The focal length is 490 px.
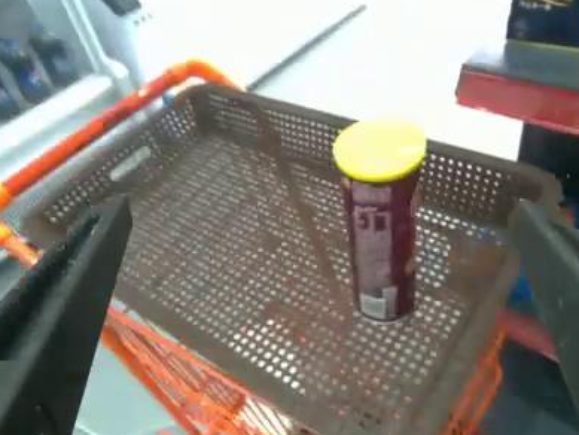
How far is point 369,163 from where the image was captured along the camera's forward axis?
14.87 inches

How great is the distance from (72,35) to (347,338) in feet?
4.92

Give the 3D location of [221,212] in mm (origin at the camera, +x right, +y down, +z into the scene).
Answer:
(-91, -6, 657)

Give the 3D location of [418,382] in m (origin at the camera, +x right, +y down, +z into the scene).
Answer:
(0.123, 0.157, 0.463)

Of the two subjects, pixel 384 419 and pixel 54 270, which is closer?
pixel 54 270

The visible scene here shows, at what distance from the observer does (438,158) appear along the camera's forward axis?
578 mm

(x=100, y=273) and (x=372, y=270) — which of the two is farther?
(x=372, y=270)

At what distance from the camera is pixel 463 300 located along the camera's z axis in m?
0.52

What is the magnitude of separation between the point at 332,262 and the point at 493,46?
0.33m

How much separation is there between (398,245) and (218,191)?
32.7 centimetres

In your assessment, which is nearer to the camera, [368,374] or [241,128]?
[368,374]

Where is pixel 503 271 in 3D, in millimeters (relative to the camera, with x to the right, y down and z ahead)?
(196, 50, 452)

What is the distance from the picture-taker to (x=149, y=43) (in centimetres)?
165.3

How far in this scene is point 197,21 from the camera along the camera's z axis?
1770 mm

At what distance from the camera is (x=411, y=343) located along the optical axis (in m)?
0.49

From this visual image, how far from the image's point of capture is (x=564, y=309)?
10.1cm

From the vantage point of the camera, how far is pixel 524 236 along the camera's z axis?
0.392ft

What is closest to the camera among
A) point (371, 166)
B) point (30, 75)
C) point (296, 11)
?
point (371, 166)

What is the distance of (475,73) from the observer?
1.958 ft

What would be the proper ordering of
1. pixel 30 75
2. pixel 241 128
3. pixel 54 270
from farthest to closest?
pixel 30 75 > pixel 241 128 > pixel 54 270

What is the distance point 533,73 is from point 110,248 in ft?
1.93

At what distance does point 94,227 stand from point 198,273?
49.4 cm

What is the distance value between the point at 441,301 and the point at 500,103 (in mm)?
249
